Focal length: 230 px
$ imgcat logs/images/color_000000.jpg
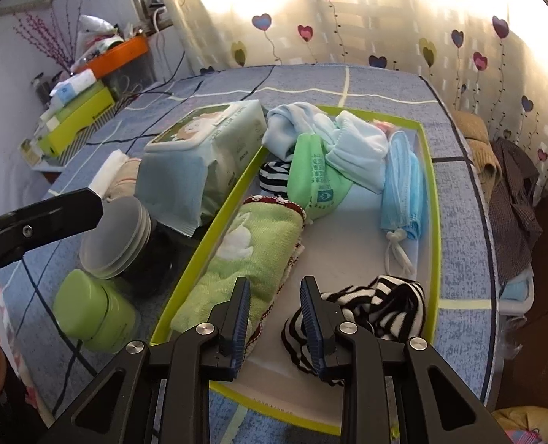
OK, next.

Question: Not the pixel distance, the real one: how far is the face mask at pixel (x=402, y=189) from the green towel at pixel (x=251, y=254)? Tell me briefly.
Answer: About 120 millimetres.

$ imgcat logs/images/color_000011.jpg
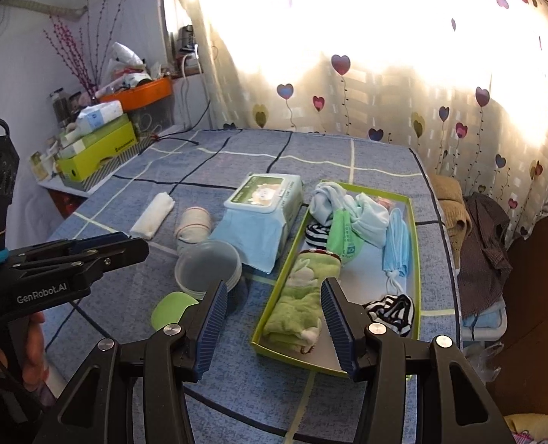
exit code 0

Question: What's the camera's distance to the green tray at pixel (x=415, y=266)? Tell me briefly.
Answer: It's 241 millimetres away.

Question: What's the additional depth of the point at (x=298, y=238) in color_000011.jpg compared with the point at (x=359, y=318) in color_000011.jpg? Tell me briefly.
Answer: Around 204 millimetres deeper.

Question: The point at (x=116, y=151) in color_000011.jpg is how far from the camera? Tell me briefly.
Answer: About 630 millimetres.

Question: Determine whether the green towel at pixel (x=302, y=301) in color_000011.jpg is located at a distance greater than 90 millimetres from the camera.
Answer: Yes.

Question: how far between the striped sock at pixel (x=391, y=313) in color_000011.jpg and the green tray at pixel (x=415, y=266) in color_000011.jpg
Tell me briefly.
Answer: I get 86 millimetres.

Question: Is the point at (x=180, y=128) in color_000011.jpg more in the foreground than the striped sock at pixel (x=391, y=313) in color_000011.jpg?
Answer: No.

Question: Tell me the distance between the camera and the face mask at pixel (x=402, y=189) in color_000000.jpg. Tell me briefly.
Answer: Roughly 155 millimetres.

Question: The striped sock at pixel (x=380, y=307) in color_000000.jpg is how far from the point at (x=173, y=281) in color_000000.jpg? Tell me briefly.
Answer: Close to 156 millimetres.

